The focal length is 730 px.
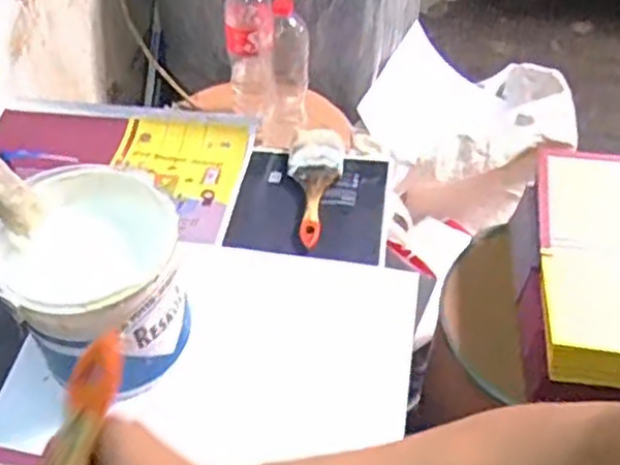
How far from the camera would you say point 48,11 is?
1.293 m

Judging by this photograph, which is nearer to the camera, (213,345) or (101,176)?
(101,176)

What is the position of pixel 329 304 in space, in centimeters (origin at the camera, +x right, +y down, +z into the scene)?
(2.5, 9.3, 94.9)

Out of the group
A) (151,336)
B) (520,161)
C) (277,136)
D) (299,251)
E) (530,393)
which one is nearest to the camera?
(151,336)

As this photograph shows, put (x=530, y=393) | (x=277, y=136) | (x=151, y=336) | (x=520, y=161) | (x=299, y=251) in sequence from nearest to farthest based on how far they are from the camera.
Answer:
(x=151, y=336)
(x=299, y=251)
(x=530, y=393)
(x=277, y=136)
(x=520, y=161)

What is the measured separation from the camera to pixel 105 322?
687mm

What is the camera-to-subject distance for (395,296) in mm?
932

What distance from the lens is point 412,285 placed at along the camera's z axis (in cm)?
92.1

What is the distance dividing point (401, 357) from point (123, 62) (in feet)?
3.143

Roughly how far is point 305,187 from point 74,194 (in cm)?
34.7

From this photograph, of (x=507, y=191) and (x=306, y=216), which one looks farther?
(x=507, y=191)

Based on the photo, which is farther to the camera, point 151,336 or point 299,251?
point 299,251

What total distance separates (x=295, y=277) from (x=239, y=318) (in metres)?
0.097

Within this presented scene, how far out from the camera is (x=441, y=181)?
1545mm

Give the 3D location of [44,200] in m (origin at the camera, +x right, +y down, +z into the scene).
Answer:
(-0.273, -0.032, 0.743)

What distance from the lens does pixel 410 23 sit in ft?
5.445

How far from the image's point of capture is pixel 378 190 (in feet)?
3.330

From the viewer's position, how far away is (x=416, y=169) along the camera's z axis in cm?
151.1

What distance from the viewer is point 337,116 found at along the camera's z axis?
4.933 ft

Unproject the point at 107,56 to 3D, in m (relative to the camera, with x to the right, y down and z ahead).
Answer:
(-0.430, -0.375, 1.541)

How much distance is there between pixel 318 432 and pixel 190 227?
1.081ft

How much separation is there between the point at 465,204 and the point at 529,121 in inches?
8.80

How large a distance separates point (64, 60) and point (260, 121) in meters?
0.394
